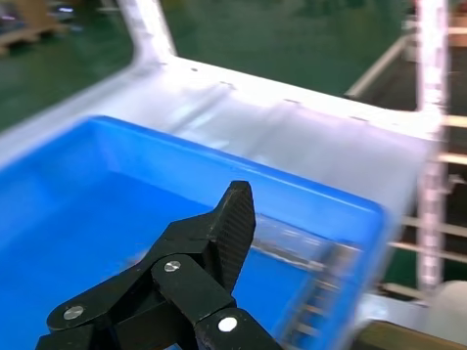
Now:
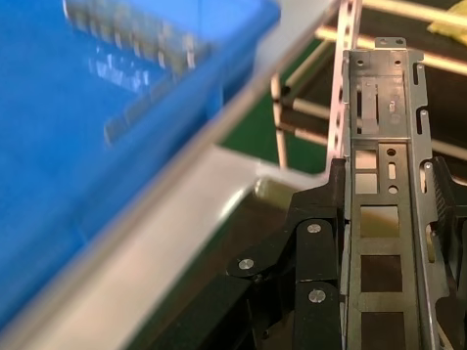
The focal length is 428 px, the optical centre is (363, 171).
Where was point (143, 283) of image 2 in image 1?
out of view
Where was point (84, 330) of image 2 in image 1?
out of view
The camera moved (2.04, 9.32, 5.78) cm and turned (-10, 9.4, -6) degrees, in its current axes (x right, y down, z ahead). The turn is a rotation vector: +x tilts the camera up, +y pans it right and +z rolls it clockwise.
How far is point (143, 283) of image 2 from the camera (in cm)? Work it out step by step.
In image 1: out of view, so can't triangulate
Estimated depth: about 54.3 cm
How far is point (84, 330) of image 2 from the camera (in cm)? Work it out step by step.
In image 1: out of view, so can't triangulate
Estimated depth: about 48.7 cm
